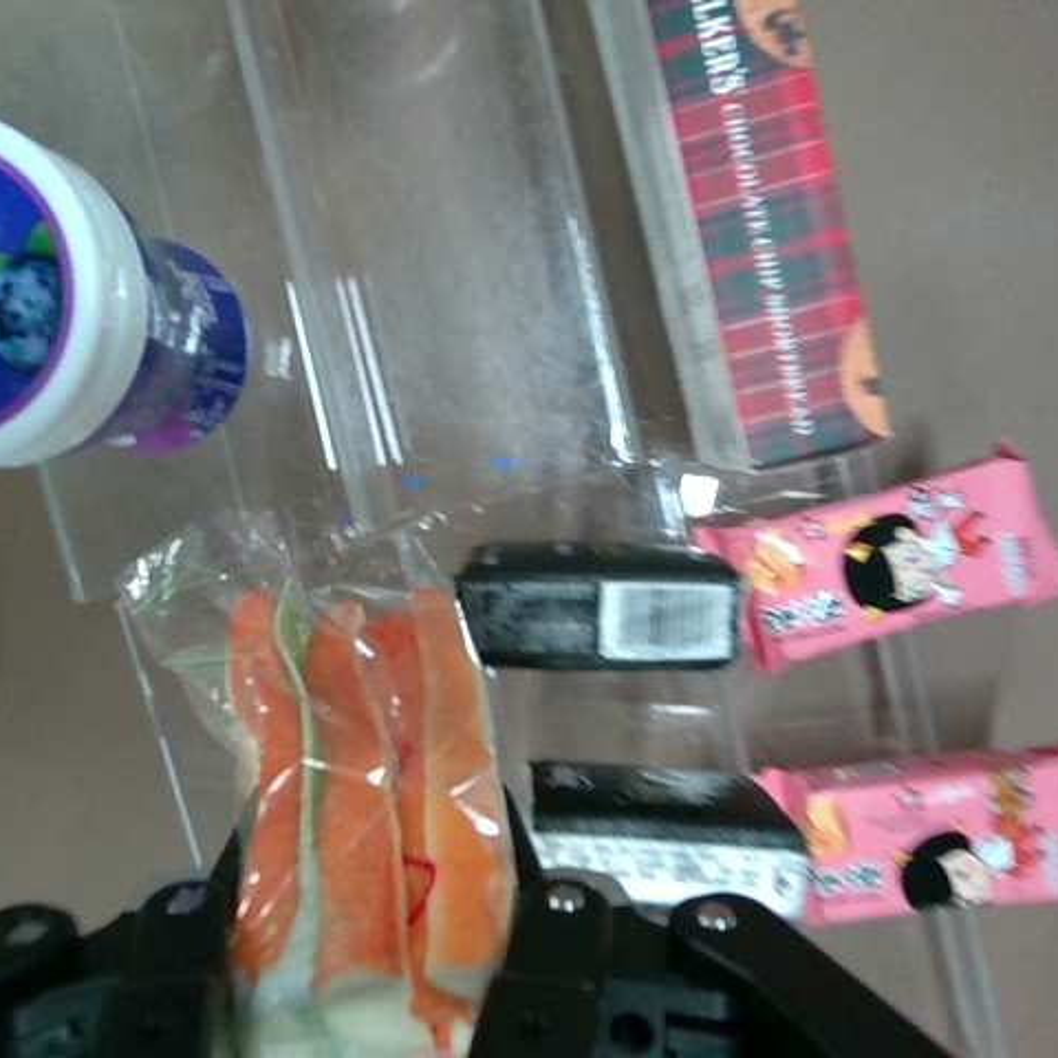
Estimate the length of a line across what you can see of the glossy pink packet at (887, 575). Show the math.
Physical size ~ 4.6 cm
Endpoints: (867, 497), (901, 629)
Size in the image = sqrt((901 - 867)**2 + (629 - 497)**2) = 136 px
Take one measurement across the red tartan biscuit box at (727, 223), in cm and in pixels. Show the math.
Physical size ~ 5.2 cm
Endpoints: (649, 242), (838, 197)
Size in the image = sqrt((838 - 649)**2 + (242 - 197)**2) = 194 px
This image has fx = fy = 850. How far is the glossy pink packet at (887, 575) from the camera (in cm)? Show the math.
Depth = focal length * physical size / size in the image = 850 * 4.6 / 136 = 28.7 cm
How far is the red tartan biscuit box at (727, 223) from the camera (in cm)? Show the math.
Depth = focal length * physical size / size in the image = 850 * 5.2 / 194 = 22.8 cm
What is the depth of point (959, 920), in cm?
35.9
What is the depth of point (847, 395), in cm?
23.6
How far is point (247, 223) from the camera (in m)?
0.341
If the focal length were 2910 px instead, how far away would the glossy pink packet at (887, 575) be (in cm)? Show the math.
Depth = focal length * physical size / size in the image = 2910 * 4.6 / 136 = 98.4 cm
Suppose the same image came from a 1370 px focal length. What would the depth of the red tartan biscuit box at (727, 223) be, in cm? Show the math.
Depth = focal length * physical size / size in the image = 1370 * 5.2 / 194 = 36.7 cm
